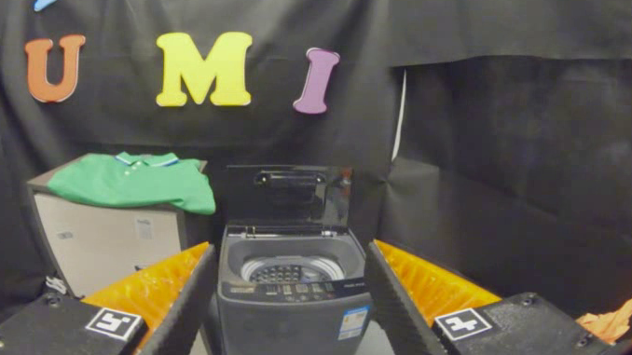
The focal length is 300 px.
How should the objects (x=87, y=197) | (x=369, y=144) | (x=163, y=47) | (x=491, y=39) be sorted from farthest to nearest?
(x=369, y=144)
(x=163, y=47)
(x=491, y=39)
(x=87, y=197)

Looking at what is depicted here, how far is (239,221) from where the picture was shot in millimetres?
865

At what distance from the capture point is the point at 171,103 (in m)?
0.998

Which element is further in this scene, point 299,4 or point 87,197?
point 299,4

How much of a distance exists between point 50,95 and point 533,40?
5.621ft

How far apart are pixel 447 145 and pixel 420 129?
153 millimetres

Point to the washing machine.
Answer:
[293,314]

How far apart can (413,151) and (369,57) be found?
0.469 meters

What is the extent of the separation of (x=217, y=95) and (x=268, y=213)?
0.548m

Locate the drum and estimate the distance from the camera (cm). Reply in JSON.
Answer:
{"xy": [289, 269], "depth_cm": 83.1}

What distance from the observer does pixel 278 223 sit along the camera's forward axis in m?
0.878

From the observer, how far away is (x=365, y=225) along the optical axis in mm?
1292

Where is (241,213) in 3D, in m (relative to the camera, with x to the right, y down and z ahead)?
(-0.213, 0.126, 0.858)

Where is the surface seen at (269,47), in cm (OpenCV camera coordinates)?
(-17.2, -55.8, 102.9)

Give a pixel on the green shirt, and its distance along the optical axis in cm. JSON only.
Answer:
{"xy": [130, 182], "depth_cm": 57.7}

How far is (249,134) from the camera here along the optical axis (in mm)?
1134

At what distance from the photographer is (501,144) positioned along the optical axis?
0.763 m

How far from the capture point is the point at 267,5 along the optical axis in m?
0.964

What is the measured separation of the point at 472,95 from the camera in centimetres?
83.7

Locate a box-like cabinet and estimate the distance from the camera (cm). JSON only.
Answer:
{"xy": [106, 239], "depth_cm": 53.6}

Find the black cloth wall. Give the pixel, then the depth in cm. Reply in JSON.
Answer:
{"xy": [530, 117], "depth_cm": 65.6}
